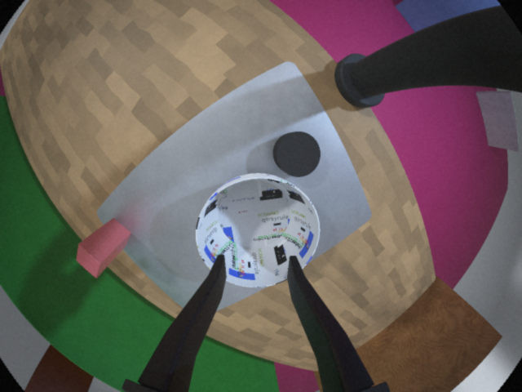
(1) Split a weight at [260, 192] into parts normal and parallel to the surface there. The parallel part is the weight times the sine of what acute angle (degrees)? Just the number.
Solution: 0
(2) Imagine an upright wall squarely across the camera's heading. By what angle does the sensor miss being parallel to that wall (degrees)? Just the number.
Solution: 73
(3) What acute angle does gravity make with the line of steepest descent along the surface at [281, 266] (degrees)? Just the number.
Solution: 6
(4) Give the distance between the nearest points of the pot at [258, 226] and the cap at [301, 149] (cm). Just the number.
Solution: 1.0
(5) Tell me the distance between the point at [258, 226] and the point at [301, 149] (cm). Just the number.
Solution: 13.0
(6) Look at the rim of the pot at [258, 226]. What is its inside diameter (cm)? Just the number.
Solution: 14.1
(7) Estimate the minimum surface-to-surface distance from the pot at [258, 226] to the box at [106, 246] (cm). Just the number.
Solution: 14.3
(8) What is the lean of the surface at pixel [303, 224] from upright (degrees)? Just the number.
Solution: 14
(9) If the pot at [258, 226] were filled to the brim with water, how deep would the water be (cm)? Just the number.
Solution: 7.3
